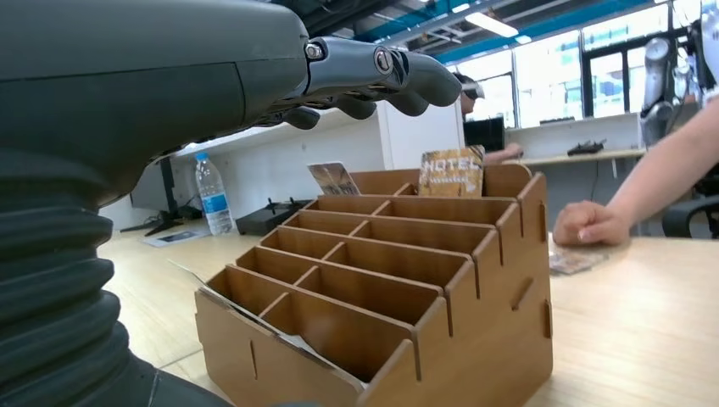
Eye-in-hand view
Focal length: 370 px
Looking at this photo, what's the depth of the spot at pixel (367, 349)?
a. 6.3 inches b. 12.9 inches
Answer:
a.
